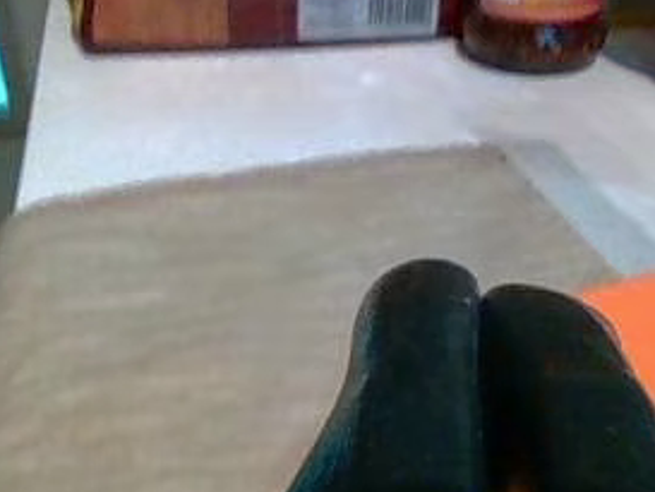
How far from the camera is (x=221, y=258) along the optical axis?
28.7 centimetres

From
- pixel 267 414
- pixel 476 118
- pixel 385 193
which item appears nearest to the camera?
pixel 267 414

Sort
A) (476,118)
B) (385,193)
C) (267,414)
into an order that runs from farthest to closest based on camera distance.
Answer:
(476,118)
(385,193)
(267,414)

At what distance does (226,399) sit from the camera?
9.13 inches

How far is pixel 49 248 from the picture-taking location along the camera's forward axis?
293 millimetres

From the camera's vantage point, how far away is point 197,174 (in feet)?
1.109

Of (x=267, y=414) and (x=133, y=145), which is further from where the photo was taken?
(x=133, y=145)

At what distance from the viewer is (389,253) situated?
28.5 centimetres

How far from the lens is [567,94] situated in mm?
394

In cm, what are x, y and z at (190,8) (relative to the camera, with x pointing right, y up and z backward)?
(-5.8, 10.2, -42.4)

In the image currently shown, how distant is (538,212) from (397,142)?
7.1cm

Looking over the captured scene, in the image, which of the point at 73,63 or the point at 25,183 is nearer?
the point at 25,183

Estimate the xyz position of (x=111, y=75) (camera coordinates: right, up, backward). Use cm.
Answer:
(-9.0, 7.2, -41.9)

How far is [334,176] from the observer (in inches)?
12.87

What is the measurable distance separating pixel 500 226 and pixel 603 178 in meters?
0.055

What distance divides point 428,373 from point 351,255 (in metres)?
0.207

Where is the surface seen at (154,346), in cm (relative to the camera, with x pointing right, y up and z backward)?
(-4.3, -2.5, -25.1)

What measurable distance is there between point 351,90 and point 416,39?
6.3cm

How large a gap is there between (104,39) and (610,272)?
256 millimetres

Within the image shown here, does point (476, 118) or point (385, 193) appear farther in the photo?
point (476, 118)

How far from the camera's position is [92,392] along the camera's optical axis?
0.235 m

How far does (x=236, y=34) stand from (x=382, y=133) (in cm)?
10.4

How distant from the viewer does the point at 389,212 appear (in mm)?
306
